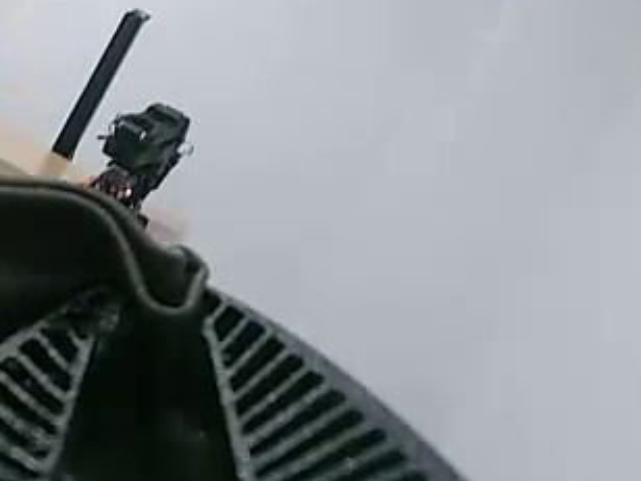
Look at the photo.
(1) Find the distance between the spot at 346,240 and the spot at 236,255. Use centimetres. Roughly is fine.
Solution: About 28 cm.
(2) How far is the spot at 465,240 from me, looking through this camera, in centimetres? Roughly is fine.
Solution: About 196 cm.
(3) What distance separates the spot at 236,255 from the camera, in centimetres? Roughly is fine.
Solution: About 236 cm.
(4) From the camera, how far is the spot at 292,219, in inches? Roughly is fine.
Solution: About 93 in.
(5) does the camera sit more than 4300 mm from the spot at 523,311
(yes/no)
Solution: No.
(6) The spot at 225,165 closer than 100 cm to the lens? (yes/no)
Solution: No.
